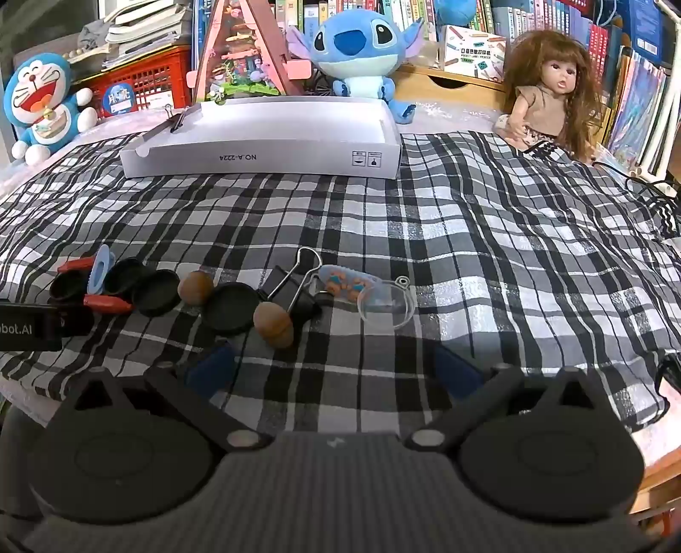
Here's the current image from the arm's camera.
What's the length of the vector from point (x=108, y=349) to point (x=161, y=203) (mm)?
153 mm.
Camera-to-point (x=369, y=426) range (mm)?
121 mm.
how about point (x=420, y=85), is it farther than 700 mm from the camera
True or false?
False.
Compute the depth of point (x=108, y=349) in camera coordinates. [mm]
141 mm.
How much distance separates the camera from point (x=161, y=203) (mm)?
249 mm.
Looking at this photo, what's the depth of point (x=276, y=366) (mm)?
144 mm.
